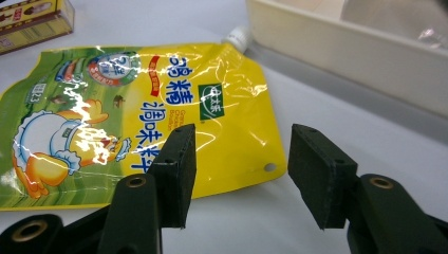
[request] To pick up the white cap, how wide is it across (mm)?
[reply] 19 mm.
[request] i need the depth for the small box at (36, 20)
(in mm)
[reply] 253 mm.
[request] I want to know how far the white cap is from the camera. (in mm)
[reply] 193 mm.
